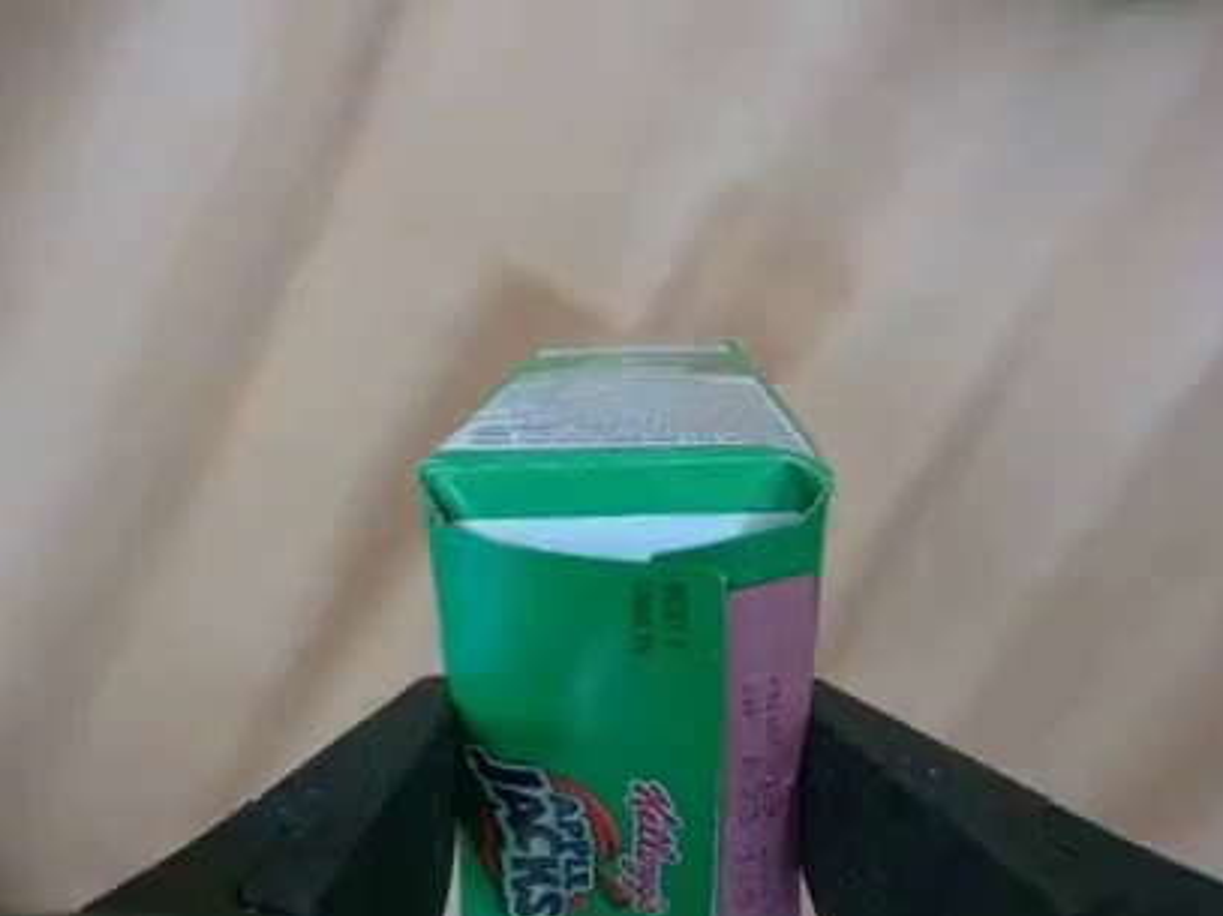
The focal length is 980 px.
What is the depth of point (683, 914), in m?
0.099
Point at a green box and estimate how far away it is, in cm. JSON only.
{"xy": [629, 482], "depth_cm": 9.0}
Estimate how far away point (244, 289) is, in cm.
28.2
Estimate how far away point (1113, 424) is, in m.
0.260
